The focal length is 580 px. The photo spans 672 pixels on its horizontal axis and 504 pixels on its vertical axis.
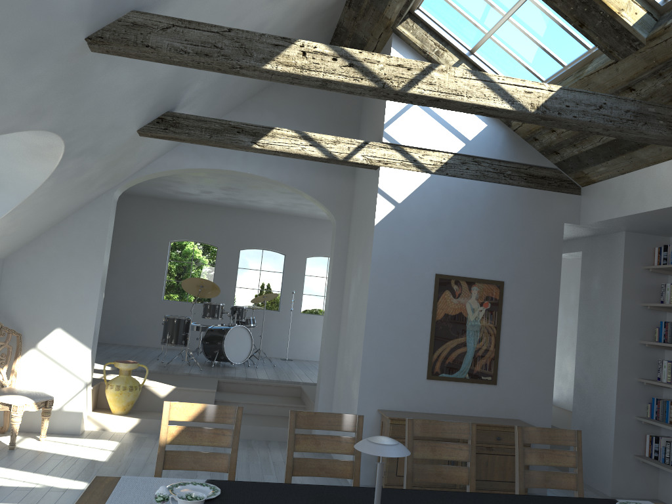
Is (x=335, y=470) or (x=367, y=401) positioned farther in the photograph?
(x=367, y=401)

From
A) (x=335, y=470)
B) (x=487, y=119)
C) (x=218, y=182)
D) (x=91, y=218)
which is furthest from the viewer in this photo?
(x=218, y=182)

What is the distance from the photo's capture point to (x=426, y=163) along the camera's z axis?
592cm

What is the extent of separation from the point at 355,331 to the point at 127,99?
311 centimetres

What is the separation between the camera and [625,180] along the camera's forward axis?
18.0ft

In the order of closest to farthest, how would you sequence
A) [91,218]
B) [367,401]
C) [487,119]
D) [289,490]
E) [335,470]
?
1. [289,490]
2. [335,470]
3. [367,401]
4. [487,119]
5. [91,218]

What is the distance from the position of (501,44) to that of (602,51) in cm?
130

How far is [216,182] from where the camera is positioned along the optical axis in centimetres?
935

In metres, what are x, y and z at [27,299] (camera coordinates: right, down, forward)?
(-3.35, 0.52, 6.32)

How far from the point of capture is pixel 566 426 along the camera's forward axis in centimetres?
717

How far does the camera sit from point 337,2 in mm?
5855

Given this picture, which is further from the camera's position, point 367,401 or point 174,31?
point 367,401

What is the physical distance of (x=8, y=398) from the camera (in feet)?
18.4

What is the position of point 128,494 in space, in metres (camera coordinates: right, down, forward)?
(-0.92, 1.07, 2.57)

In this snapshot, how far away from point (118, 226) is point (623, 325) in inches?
360

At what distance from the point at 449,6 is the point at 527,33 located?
822 millimetres

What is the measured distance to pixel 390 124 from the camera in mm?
5862

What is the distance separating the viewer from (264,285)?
12007mm

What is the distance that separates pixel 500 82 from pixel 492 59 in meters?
2.06

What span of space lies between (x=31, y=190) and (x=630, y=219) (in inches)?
218

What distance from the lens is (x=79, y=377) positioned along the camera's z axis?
6.35 meters

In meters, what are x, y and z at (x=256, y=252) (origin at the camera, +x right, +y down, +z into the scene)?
(-1.63, 0.02, 12.03)

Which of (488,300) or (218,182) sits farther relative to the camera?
(218,182)
